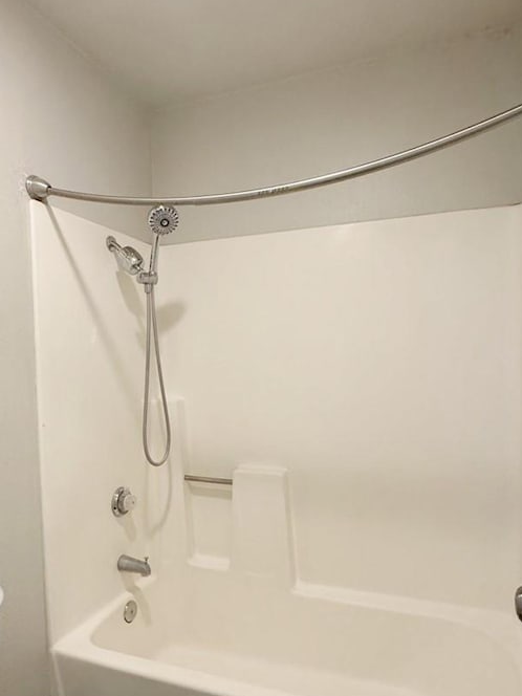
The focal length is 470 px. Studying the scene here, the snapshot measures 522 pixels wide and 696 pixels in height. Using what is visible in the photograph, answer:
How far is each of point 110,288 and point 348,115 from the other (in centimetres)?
114

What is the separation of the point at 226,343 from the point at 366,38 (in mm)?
1221

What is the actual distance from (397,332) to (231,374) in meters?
0.70

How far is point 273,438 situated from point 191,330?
60 cm

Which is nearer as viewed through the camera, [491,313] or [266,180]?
[491,313]

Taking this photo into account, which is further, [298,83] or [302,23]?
[298,83]

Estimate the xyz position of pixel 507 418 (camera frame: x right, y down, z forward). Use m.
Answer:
(0.86, 0.25, 1.70)

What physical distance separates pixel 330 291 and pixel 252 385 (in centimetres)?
50

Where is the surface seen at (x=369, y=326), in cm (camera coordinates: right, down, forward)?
(41, -8, 186)

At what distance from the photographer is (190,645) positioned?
6.17ft

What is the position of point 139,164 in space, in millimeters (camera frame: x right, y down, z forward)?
(-538, -805, 2140)

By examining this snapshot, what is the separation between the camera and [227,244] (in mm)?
2054

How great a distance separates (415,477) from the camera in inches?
70.3

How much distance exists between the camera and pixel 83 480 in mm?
1601

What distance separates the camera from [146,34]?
67.7 inches

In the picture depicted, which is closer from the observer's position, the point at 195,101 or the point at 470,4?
the point at 470,4

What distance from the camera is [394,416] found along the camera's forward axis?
1.82 metres

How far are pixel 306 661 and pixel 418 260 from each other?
1593mm

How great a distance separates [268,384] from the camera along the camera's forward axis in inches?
77.9

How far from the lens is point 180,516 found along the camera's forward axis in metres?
2.05

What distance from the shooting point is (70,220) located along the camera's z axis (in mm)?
1636
